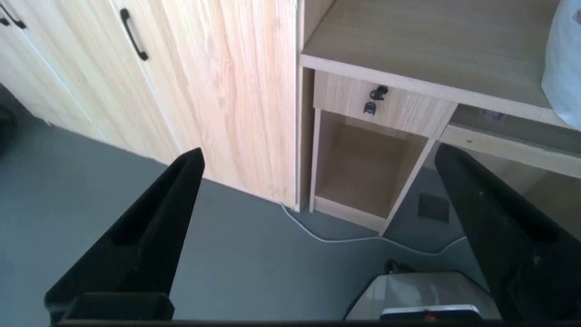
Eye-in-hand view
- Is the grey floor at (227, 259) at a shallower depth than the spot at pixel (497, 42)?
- No.
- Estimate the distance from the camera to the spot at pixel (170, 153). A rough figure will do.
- 1083 mm.
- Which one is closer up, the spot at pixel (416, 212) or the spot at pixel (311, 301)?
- The spot at pixel (311, 301).
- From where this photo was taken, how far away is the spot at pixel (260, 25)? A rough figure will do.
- 568 mm.
